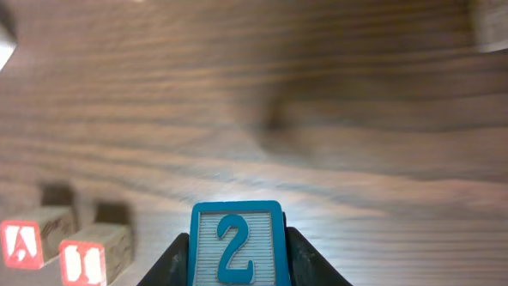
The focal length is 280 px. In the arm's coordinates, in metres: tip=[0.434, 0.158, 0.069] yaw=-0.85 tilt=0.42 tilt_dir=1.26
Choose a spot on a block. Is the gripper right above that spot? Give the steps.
Block: at (97, 252)
Going straight down, the gripper lands at: (230, 255)
Offset right in the picture: about -0.092 m
Offset up in the picture: about -0.030 m
Picture right, in the arm's axes = (cos(yaw), sin(yaw)) = (cos(-0.85), sin(-0.85)) = (0.660, -0.751)
Picture up, in the arm's axes = (-sin(yaw), cos(yaw)) = (0.751, 0.660)
Move = offset right * picture right + offset up * picture up = -0.092 * (0.660, -0.751) + (-0.030) * (0.751, 0.660) = (-0.083, 0.049) m
New position = tip + move = (0.434, 0.158) + (-0.083, 0.049) = (0.351, 0.207) m
Distance to move = sqrt((-0.083)^2 + 0.049^2) = 0.096 m
Lined up (within 0.02 m)? 0.096 >= 0.02, so no
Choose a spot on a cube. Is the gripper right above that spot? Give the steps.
Cube: at (33, 231)
Going straight down, the gripper lands at: (230, 255)
Offset right in the picture: about -0.137 m
Offset up in the picture: about -0.021 m (as if seen from straight overhead; perspective puts the point's pixel above the landing spot)
Picture right, in the arm's axes = (cos(yaw), sin(yaw)) = (cos(-0.85), sin(-0.85)) = (0.660, -0.751)
Picture up, in the arm's axes = (-sin(yaw), cos(yaw)) = (0.751, 0.660)
Move = offset right * picture right + offset up * picture up = -0.137 * (0.660, -0.751) + (-0.021) * (0.751, 0.660) = (-0.106, 0.089) m
New position = tip + move = (0.434, 0.158) + (-0.106, 0.089) = (0.328, 0.247) m
Distance to move = sqrt((-0.106)^2 + 0.089^2) = 0.138 m
Lined up (within 0.02 m)? 0.138 >= 0.02, so no
